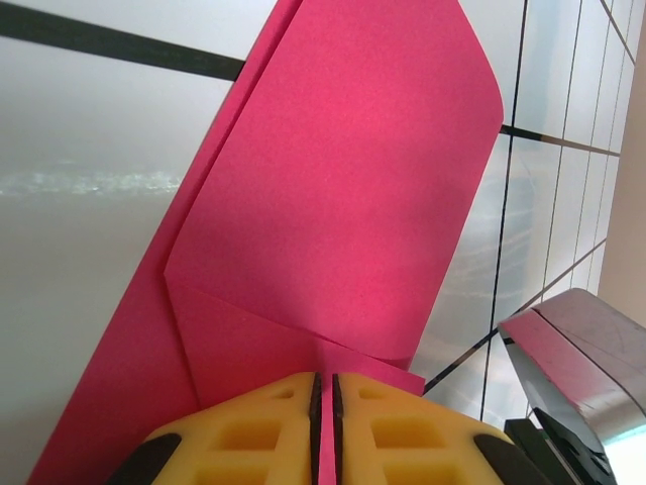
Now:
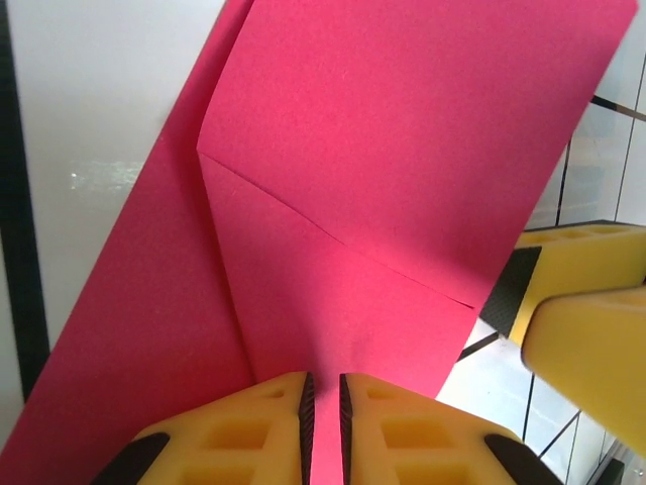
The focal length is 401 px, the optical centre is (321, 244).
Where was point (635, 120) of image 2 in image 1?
[563, 147]
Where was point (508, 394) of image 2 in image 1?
hidden
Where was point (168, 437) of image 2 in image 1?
on the gripper
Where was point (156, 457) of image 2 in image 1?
on the gripper
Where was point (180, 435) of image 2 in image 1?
on the gripper
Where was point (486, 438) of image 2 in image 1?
on the gripper
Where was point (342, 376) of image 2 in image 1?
on the gripper
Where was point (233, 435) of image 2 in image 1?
on the gripper
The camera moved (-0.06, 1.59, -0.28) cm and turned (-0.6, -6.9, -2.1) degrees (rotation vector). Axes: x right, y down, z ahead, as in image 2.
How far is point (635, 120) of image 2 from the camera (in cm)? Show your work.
Match in image 1: (563, 147)
Lens distortion: small
With the camera's turn undone = (563, 147) rotated by (0.6, 6.9, 2.1) degrees = (639, 145)
Disparity in y = 145 - 120 = 25 px
Pixels from centre = 145 - 244 = -99 px
Depth = (focal length × move down - pixels from centre × move ahead) / disparity = (401 × 1.59 - (-99) × (-0.28)) / 25 = (637.59 - 27.72) / 25 = 609.87 / 25 = 24.4 cm
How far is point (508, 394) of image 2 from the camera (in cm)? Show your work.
Match in image 1: hidden, so can't triangulate
Estimated depth ≈ 18.4 cm
